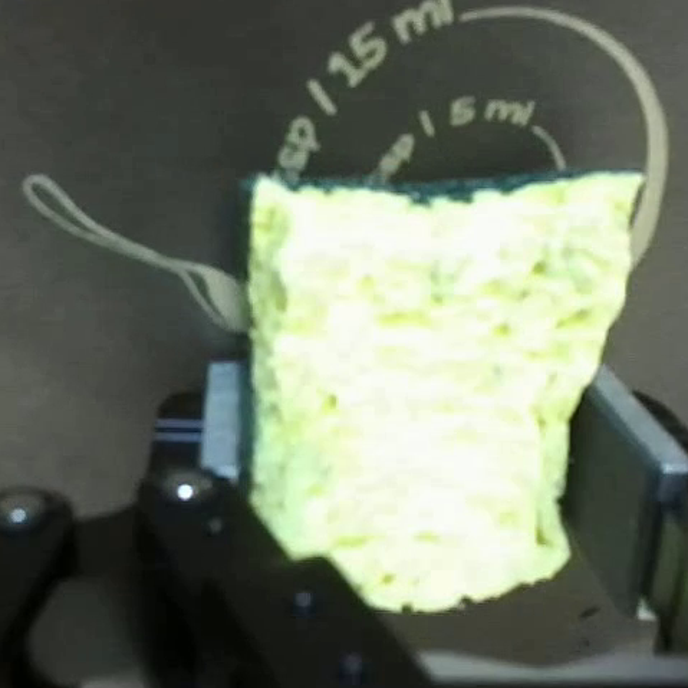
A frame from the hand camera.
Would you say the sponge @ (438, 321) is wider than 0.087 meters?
no
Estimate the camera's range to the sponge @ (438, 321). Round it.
Somewhere near 0.14 meters.
